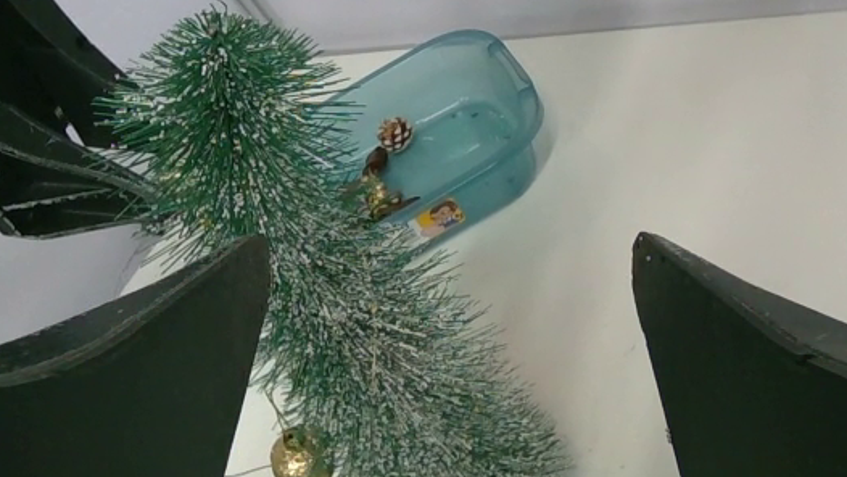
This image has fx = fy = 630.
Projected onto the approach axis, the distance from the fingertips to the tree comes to 1.1 inches.
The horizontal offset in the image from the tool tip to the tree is 1.2 inches left.
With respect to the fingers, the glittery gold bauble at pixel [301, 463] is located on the left.
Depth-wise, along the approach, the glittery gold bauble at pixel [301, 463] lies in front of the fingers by 0.6 inches.
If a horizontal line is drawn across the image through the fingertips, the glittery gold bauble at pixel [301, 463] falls below it.
